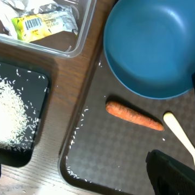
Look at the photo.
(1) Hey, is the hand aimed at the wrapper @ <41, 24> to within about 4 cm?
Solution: no
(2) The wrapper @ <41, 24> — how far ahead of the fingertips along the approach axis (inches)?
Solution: It's 9.6 in.
